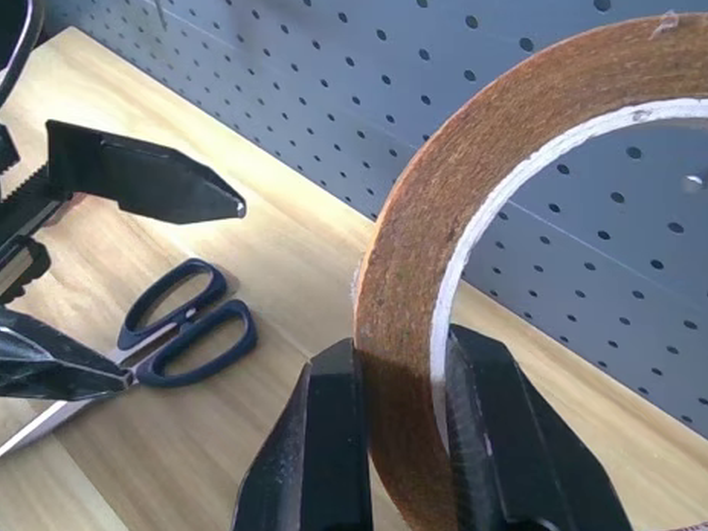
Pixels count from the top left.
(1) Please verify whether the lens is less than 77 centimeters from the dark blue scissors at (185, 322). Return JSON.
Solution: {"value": true}
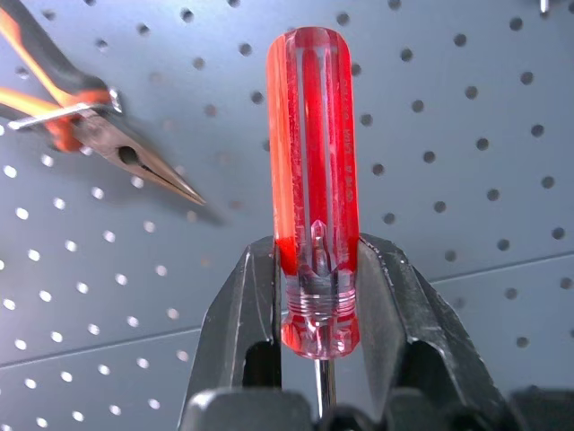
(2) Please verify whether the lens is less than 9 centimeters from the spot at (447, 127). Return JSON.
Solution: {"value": false}
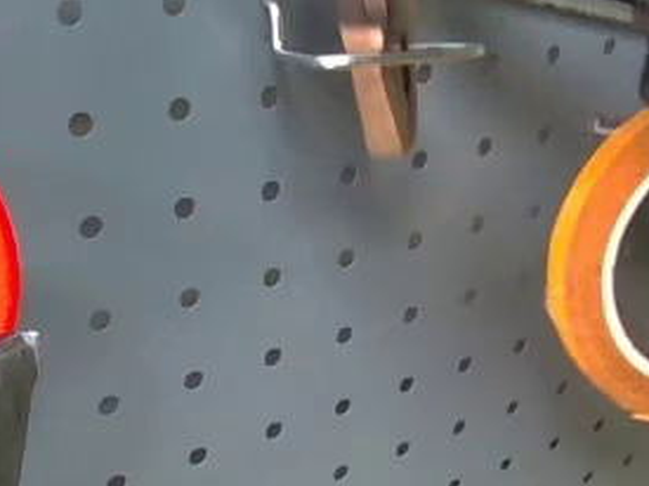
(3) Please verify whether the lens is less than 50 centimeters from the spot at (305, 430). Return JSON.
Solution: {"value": true}
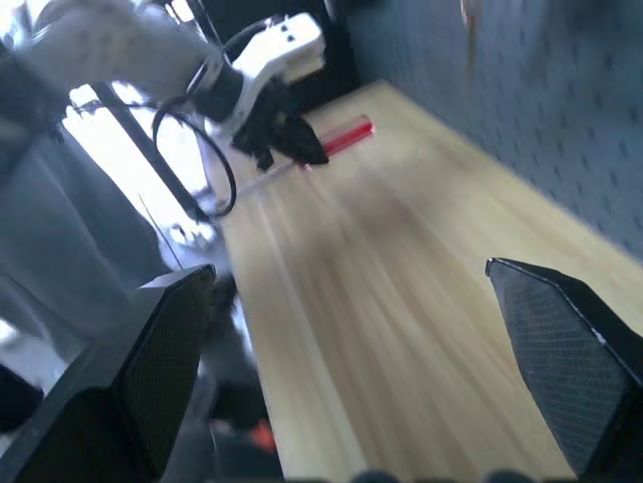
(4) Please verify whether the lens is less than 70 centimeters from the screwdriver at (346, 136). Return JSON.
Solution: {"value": true}
